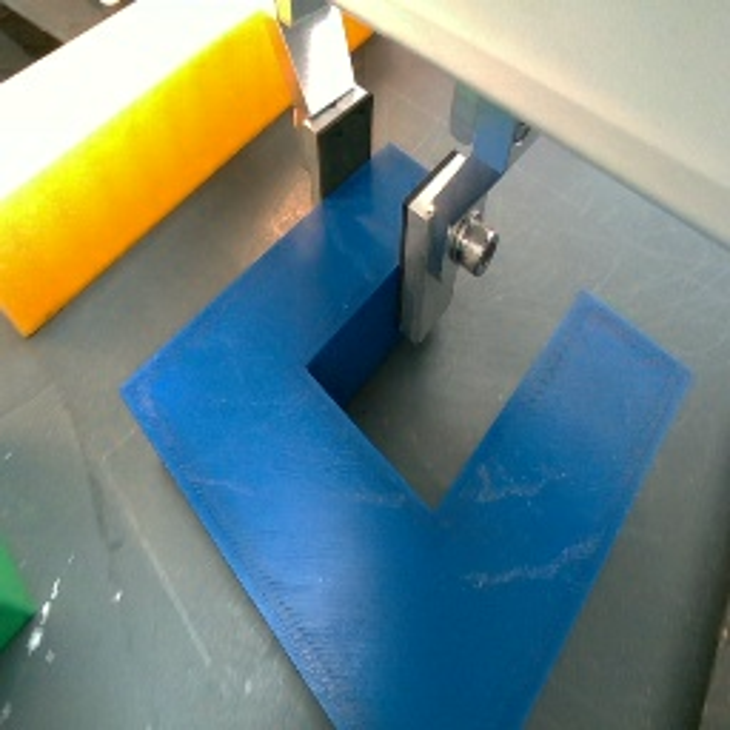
1. Tell me the distance from the viewpoint to the spot at pixel x=480, y=434. Roughly is fine.
About 14 cm
2. Report the depth value at the spot at pixel x=349, y=335. Roughly is fine.
About 14 cm
3. The spot at pixel x=115, y=571 — depth? Roughly is fine.
About 12 cm
4. What is the range offset of the spot at pixel x=24, y=357 behind the spot at pixel x=169, y=528? Roughly is fine.
About 2 cm
5. the depth at the spot at pixel x=106, y=195? Roughly is fine.
About 15 cm
6. Between the spot at pixel x=24, y=357 and the spot at pixel x=106, y=195, how far is it? Roughly is fine.
About 5 cm
7. The spot at pixel x=115, y=571 and the spot at pixel x=349, y=335: distance? Roughly is fine.
About 8 cm
